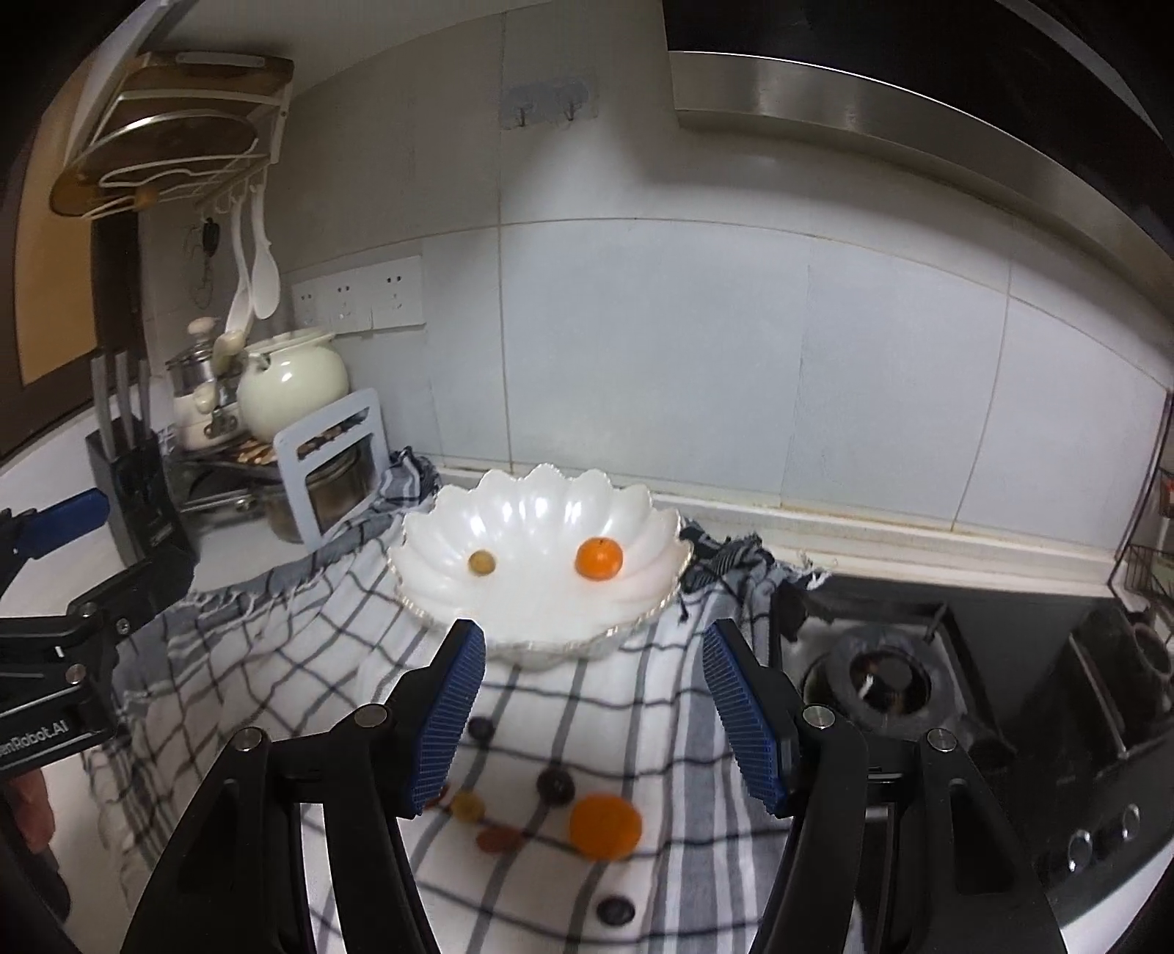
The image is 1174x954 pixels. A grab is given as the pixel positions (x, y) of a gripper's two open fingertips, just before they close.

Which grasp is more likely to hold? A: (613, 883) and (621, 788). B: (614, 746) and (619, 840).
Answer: A

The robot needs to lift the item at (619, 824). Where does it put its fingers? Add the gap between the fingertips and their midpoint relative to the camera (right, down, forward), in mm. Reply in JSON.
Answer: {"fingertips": [[553, 829], [655, 835]], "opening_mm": 65, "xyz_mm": [7, 206, 229]}

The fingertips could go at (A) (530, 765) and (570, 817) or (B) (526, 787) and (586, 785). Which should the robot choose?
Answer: B

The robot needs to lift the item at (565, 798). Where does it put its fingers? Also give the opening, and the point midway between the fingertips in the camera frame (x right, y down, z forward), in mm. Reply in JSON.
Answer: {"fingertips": [[520, 795], [590, 781]], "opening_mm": 48, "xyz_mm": [-26, 191, 261]}

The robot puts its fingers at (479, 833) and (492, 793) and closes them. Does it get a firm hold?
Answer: No

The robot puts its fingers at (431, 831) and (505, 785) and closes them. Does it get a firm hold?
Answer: Yes

